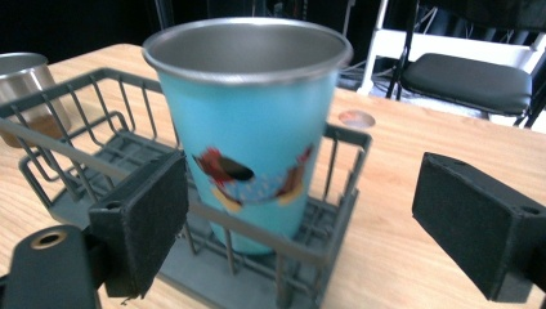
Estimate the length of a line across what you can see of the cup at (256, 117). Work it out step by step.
Real size ≈ 6.9 cm
Edge pixels: (162, 89), (321, 137)
Size in pixels = √((321 - 162)² + (137 - 89)²) = 166 px
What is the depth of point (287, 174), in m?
0.12
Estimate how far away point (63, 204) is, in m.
0.23
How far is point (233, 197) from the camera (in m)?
0.13
